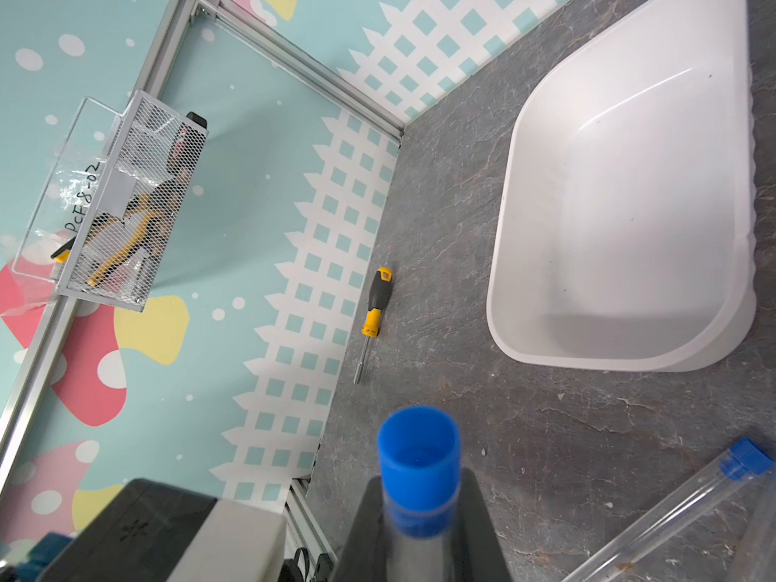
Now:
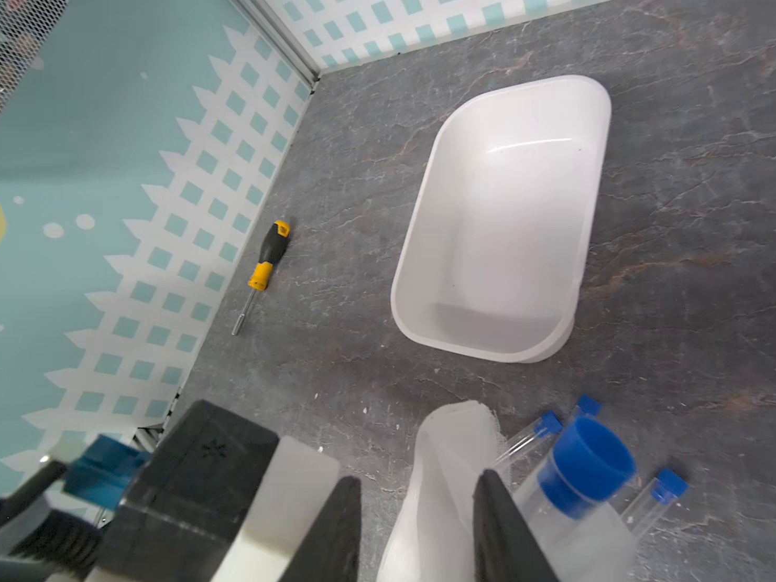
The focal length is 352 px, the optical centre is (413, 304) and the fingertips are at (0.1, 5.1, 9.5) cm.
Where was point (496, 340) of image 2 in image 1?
[633, 345]
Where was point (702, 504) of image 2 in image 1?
out of view
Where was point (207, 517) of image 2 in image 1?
out of view
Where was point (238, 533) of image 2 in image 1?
out of view
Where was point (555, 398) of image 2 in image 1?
[749, 418]
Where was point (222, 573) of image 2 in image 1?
out of view
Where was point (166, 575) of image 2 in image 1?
out of view
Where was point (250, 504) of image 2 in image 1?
out of view
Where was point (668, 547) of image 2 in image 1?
out of view
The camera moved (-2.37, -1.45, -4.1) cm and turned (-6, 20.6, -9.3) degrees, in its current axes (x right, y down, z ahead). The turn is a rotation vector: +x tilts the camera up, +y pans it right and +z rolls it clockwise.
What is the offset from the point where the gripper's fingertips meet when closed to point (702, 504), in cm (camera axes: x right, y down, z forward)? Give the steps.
Match in image 1: out of view, so can't triangulate
Estimated depth ≈ 23.1 cm
Right of the camera ≈ 19.0 cm
Down from the camera ≈ 12.3 cm
Offset = (right, down, depth) - fingertips = (19.0, 12.3, 23.1) - (0.1, 5.1, 9.5) = (18.9, 7.2, 13.6) cm
Between the fingers? no
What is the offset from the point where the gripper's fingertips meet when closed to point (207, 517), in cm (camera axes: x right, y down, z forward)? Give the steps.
Match in image 1: out of view, so can't triangulate
Estimated depth ≈ 7.9 cm
Right of the camera ≈ -4.6 cm
Down from the camera ≈ 4.5 cm
Offset = (right, down, depth) - fingertips = (-4.6, 4.5, 7.9) - (0.1, 5.1, 9.5) = (-4.7, -0.6, -1.6) cm
Between the fingers? maybe
